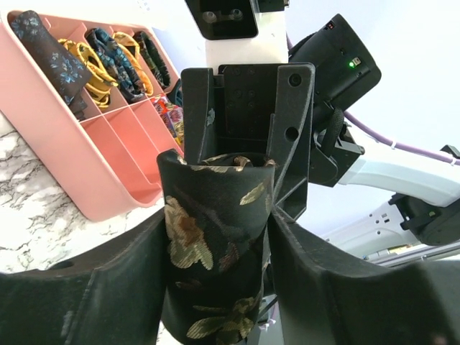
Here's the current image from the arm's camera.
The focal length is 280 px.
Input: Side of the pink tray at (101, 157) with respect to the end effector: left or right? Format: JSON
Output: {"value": "left"}
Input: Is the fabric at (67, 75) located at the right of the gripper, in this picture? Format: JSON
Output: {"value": false}
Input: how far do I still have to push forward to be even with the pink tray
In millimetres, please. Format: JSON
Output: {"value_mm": 115}
